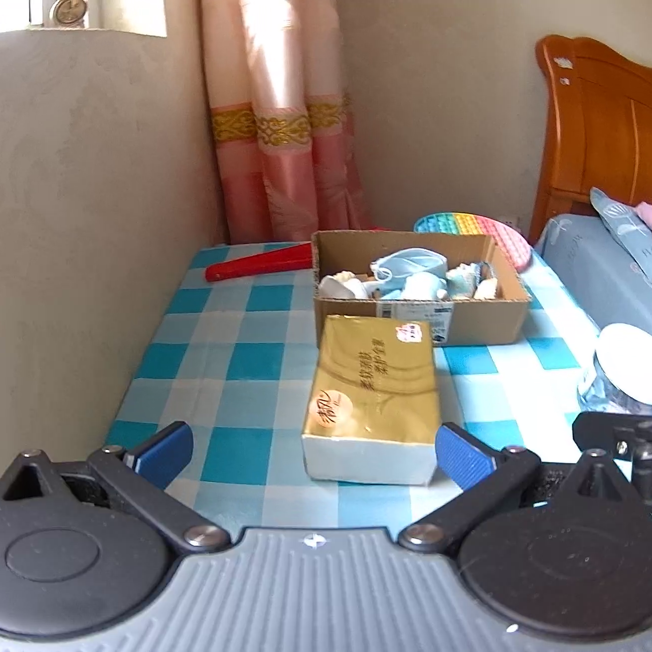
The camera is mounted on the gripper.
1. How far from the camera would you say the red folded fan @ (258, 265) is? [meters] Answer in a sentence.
Looking through the camera, the red folded fan @ (258, 265) is about 0.510m away.
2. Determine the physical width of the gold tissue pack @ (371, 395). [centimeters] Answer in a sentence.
In reality, the gold tissue pack @ (371, 395) is 9.2cm wide.
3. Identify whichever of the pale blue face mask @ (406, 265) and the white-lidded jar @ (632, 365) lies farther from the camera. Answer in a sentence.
Of the pale blue face mask @ (406, 265) and the white-lidded jar @ (632, 365), the one sitting further away is the pale blue face mask.
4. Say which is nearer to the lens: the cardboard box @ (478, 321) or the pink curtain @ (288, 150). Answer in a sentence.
When the cardboard box @ (478, 321) and the pink curtain @ (288, 150) are compared by distance to the camera, the closer is the cardboard box.
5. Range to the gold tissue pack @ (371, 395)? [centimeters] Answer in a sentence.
Looking through the camera, the gold tissue pack @ (371, 395) is about 26.1cm away.
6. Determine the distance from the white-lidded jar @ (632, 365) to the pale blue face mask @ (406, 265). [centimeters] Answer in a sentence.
The white-lidded jar @ (632, 365) and the pale blue face mask @ (406, 265) are 26.3cm apart.
